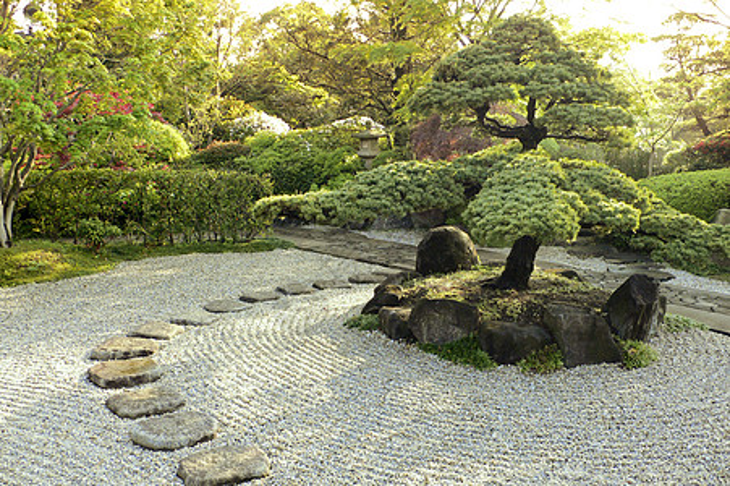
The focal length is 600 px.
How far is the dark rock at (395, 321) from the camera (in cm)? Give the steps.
Edge pixels: (378, 322), (409, 322)
Physical span ≈ 24.6 cm
Span in pixels = 409 - 378 = 31 px
Depth = focal length * physical span / span in pixels = 600 * 24.6 / 31 = 476.1 cm
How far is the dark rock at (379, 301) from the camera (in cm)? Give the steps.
Edge pixels: (361, 310), (403, 293)
Physical span ≈ 39.0 cm
Span in pixels = sqrt((403 - 361)^2 + (310 - 293)^2) = 45 px
Depth = focal length * physical span / span in pixels = 600 * 39.0 / 45 = 520.0 cm
